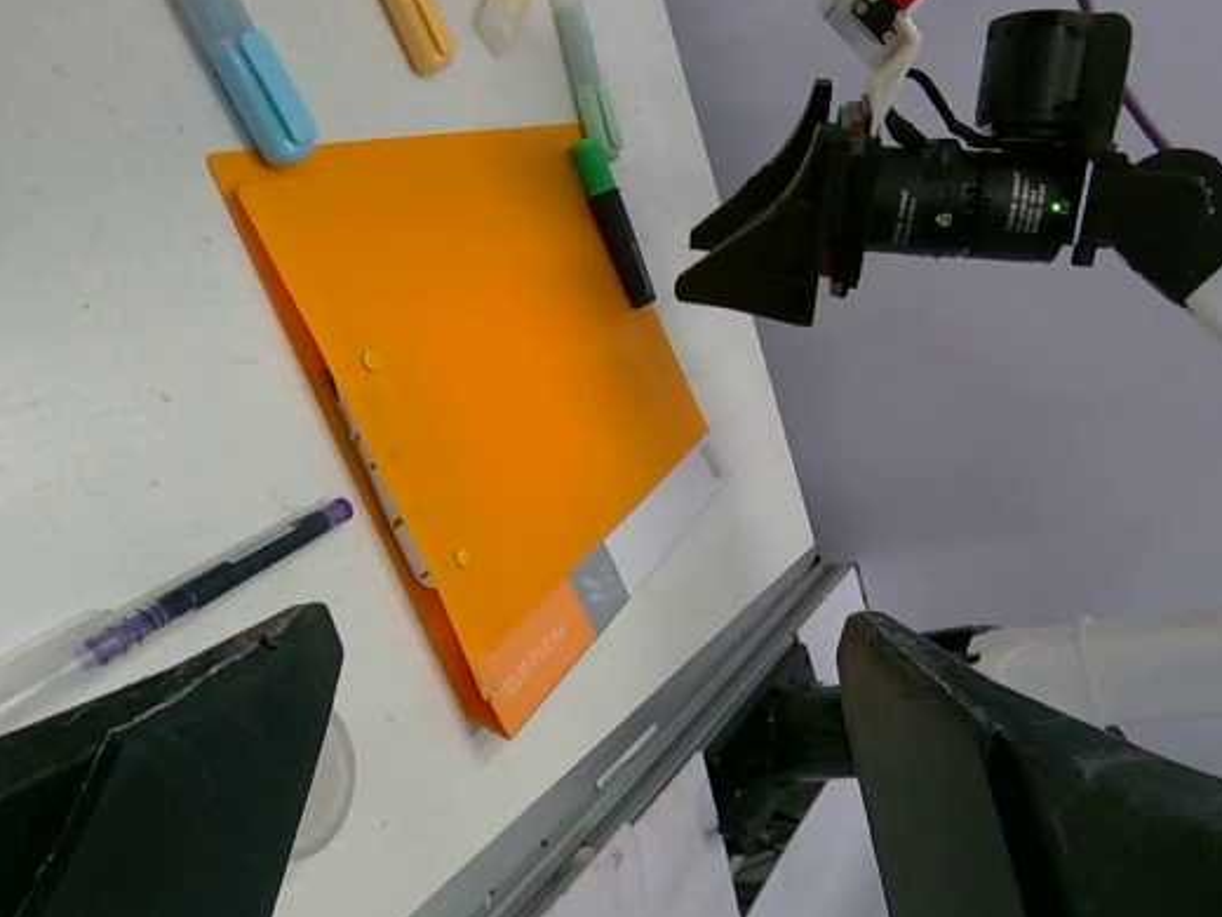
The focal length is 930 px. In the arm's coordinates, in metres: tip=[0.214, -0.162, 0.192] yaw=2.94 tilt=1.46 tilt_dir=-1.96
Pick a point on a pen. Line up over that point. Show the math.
Pen: at (15, 685)
Where the gripper would land: (9, 751)
Error right in the image ≈ -0.003 m
Error up in the image ≈ 0.016 m
Image right, in the arm's axes = (cos(yaw), sin(yaw)) = (cos(2.94), sin(2.94)) = (-0.980, 0.200)
Image up, in the arm's axes = (-sin(yaw), cos(yaw)) = (-0.200, -0.980)
Move = error right × image right + error up × image up = -0.003 × (-0.980, 0.200) + 0.016 × (-0.200, -0.980) = (0.000, -0.016) m
Target = tip + move = (0.214, -0.162) + (0.000, -0.016) = (0.214, -0.178) m
Distance to move = √(0.000² + (-0.016)²) = 0.016 m
Lined up already (within 0.02 m)? 0.016 < 0.02, so yes
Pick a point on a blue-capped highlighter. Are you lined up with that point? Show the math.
Blue-capped highlighter: at (240, 55)
Where the gripper would land: (9, 751)
Error right in the image ≈ -0.006 m (measured in the arm's xy plane; from this camera angle, the point appears right of the landing spot)
Error up in the image ≈ 0.243 m
Image right, in the arm's axes = (cos(yaw), sin(yaw)) = (cos(2.94), sin(2.94)) = (-0.980, 0.200)
Image up, in the arm's axes = (-sin(yaw), cos(yaw)) = (-0.200, -0.980)
Move = error right × image right + error up × image up = -0.006 × (-0.980, 0.200) + 0.243 × (-0.200, -0.980) = (-0.043, -0.239) m
Target = tip + move = (0.214, -0.162) + (-0.043, -0.239) = (0.171, -0.401) m
Distance to move = √((-0.043)² + (-0.239)²) = 0.243 m
Lined up (within 0.02 m)? 0.243 ≥ 0.02, so no
